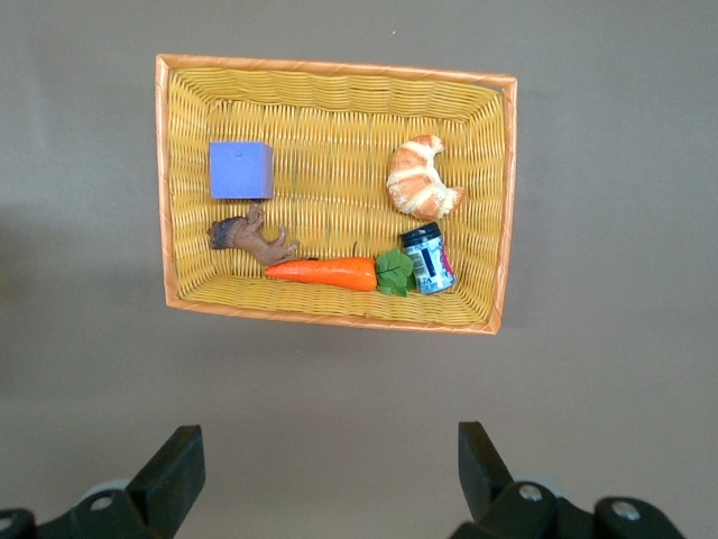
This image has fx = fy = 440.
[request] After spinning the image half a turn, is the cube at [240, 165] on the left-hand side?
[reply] no
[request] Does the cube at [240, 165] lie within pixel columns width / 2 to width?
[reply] no
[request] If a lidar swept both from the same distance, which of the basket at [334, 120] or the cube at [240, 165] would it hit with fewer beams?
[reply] the cube
